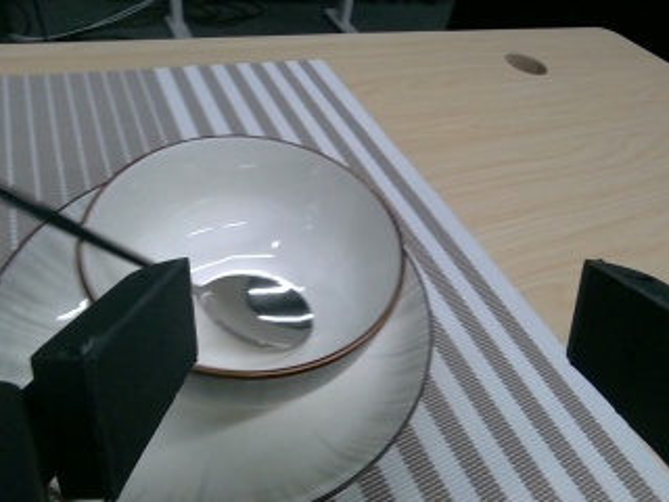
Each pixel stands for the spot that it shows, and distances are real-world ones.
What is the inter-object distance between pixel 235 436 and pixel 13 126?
255mm

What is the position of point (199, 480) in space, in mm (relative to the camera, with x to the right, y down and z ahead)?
(-51, 86, 171)

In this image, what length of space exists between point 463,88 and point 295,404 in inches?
14.10

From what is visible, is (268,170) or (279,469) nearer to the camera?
(279,469)

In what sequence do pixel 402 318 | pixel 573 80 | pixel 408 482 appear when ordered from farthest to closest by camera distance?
pixel 573 80
pixel 402 318
pixel 408 482

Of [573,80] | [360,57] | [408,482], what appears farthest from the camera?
[573,80]

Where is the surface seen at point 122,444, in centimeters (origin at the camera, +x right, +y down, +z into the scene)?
(-3.2, 2.9, 6.8)

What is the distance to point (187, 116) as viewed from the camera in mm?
334

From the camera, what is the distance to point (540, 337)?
0.252 m

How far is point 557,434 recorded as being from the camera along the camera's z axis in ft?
0.706

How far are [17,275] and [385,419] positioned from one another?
161 mm

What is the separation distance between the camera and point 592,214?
338 millimetres

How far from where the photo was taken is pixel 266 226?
211mm

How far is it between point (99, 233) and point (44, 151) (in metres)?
0.169

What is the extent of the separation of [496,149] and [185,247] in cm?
28.0

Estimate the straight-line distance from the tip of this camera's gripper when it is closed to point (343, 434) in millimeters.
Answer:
99

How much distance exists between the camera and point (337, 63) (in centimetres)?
42.9

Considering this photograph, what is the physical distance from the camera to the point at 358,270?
7.54 inches

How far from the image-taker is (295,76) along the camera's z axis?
0.400 m

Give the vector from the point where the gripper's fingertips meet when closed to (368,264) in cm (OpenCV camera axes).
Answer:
(0.2, -0.2, 7.3)

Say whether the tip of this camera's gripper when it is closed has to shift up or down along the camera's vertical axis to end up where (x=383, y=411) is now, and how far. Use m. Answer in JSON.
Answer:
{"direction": "down", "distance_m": 0.058}

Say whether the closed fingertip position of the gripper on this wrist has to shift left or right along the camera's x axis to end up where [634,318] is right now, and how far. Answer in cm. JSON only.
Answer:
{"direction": "right", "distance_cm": 4.1}

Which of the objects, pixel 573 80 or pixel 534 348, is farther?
pixel 573 80

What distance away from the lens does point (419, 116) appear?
390mm

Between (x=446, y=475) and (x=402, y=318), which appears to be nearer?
(x=446, y=475)

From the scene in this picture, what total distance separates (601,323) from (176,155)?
163 mm

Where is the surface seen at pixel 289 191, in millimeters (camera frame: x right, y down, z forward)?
(-20, -27, 208)
